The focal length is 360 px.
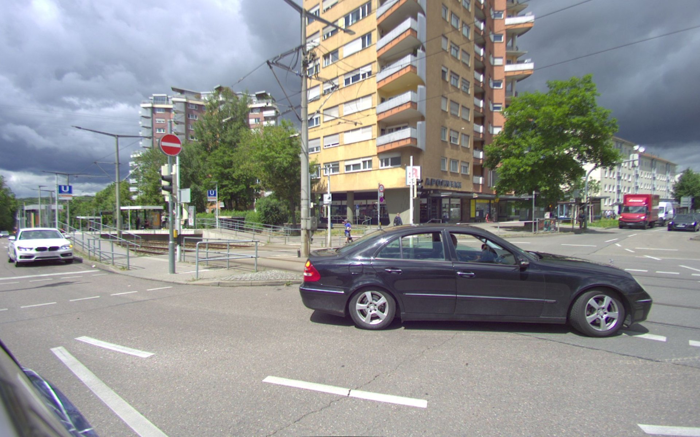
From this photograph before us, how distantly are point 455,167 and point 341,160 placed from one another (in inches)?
456

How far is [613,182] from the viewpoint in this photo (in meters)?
75.6

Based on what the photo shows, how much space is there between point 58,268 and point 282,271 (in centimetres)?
871

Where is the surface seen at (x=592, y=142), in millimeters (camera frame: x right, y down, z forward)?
(16856, -4953, 24705)

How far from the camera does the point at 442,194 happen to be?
3342 centimetres

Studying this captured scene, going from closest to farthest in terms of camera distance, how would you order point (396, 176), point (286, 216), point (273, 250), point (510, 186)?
point (273, 250)
point (510, 186)
point (396, 176)
point (286, 216)

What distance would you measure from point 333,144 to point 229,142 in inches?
1342

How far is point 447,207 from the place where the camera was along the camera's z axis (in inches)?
1366

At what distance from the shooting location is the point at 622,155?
2515cm

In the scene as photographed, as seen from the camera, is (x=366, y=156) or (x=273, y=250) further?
(x=366, y=156)

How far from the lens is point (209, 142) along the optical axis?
2670 inches

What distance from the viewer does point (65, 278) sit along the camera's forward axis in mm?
10023

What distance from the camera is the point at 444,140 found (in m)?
34.8

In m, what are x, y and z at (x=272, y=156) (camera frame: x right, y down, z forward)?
(-6.63, -5.47, 33.48)

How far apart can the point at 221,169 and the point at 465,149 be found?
41661 mm

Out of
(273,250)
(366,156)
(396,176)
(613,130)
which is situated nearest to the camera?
(273,250)

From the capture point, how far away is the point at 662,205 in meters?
39.0

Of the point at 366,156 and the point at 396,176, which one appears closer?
the point at 396,176

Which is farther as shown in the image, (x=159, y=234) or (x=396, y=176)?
(x=159, y=234)

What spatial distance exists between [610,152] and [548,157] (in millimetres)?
4520

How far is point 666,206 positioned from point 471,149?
854 inches

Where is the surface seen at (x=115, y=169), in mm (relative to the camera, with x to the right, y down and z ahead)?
(-20879, -4250, 33200)

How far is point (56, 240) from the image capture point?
1464 centimetres
